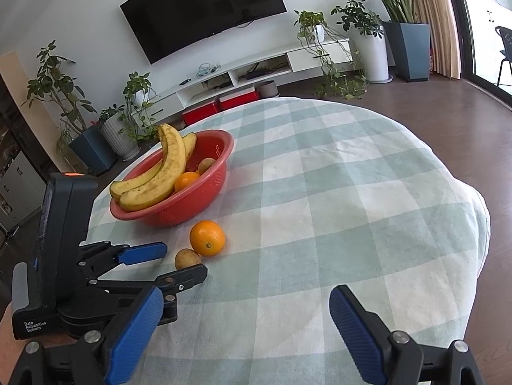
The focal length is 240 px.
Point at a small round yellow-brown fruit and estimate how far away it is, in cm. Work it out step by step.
Location: (186, 257)
Edges: (174, 261), (197, 254)
Apparent size = sqrt((197 - 174)**2 + (261 - 254)**2) = 24 px
Physical size ~ 2.4 cm
Distance from the camera = focal length * physical size / apparent size = 240 * 2.4 / 24 = 24.0 cm
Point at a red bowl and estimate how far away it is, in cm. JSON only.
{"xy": [184, 204], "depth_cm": 26.8}
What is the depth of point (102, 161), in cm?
222.6
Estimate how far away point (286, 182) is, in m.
0.286
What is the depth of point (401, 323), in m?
0.131
